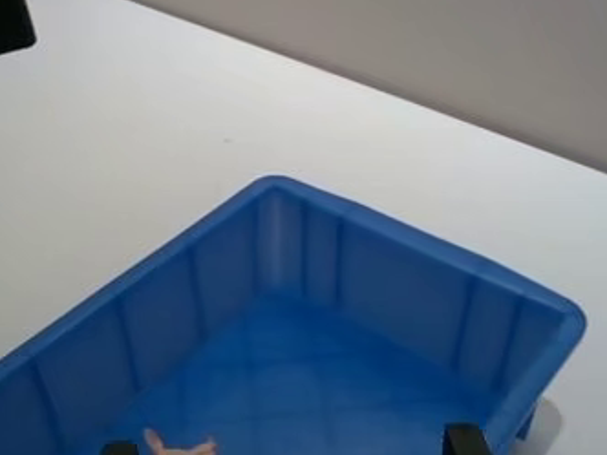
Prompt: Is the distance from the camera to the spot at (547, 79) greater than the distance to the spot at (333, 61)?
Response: No

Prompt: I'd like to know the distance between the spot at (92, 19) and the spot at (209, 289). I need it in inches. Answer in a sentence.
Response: It comes to 18.2 inches.

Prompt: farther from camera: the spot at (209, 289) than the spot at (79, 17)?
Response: No

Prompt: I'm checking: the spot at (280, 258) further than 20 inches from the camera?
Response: No

